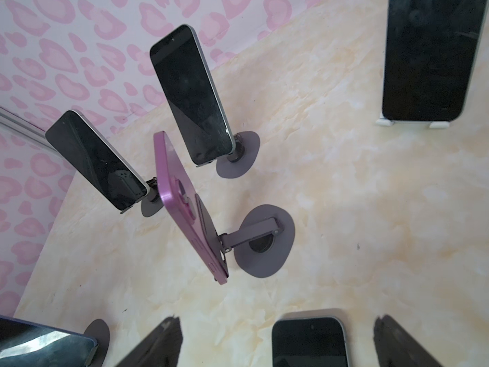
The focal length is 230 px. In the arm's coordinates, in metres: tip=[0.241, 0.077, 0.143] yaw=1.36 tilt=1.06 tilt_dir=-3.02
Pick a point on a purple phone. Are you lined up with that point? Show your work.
Purple phone: pixel (182, 202)
Where the gripper would land if it went straight down: (351, 331)
Offset right in the image ≈ -0.063 m
Offset up in the image ≈ 0.069 m
Image right, in the arm's axes = (cos(yaw), sin(yaw)) = (cos(1.36), sin(1.36)) = (0.209, 0.978)
Image up, in the arm's axes = (-sin(yaw), cos(yaw)) = (-0.978, 0.209)
Move = offset right · image right + offset up · image up = -0.063 · (0.209, 0.978) + 0.069 · (-0.978, 0.209) = (-0.081, -0.047) m
Goal = tip + move = (0.241, 0.077) + (-0.081, -0.047) = (0.160, 0.030) m
Length of the move = √((-0.081)² + (-0.047)²) = 0.094 m
Lined up (within 0.02 m)? 0.094 ≥ 0.02, so no
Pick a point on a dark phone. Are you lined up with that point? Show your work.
Dark phone: pixel (435, 21)
Where the gripper would land if it went straight down: (351, 331)
Offset right in the image ≈ 0.122 m
Offset up in the image ≈ 0.211 m
Image right, in the arm's axes = (cos(yaw), sin(yaw)) = (cos(1.36), sin(1.36)) = (0.209, 0.978)
Image up, in the arm's axes = (-sin(yaw), cos(yaw)) = (-0.978, 0.209)
Move = offset right · image right + offset up · image up = 0.122 · (0.209, 0.978) + 0.211 · (-0.978, 0.209) = (-0.181, 0.163) m
Goal = tip + move = (0.241, 0.077) + (-0.181, 0.163) = (0.060, 0.240) m
Length of the move = √((-0.181)² + 0.163²) = 0.244 m
Lined up (within 0.02 m)? 0.244 ≥ 0.02, so no
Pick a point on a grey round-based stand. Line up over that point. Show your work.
Grey round-based stand: pixel (98, 328)
Where the gripper would land if it went straight down: (351, 331)
Offset right in the image ≈ -0.394 m
Offset up in the image ≈ 0.008 m
Image right, in the arm's axes = (cos(yaw), sin(yaw)) = (cos(1.36), sin(1.36)) = (0.209, 0.978)
Image up, in the arm's axes = (-sin(yaw), cos(yaw)) = (-0.978, 0.209)
Move = offset right · image right + offset up · image up = -0.394 · (0.209, 0.978) + 0.008 · (-0.978, 0.209) = (-0.090, -0.384) m
Goal = tip + move = (0.241, 0.077) + (-0.090, -0.384) = (0.151, -0.307) m
Length of the move = √((-0.090)² + (-0.384)²) = 0.394 m
Lined up already (within 0.02 m)? 0.394 ≥ 0.02, so no
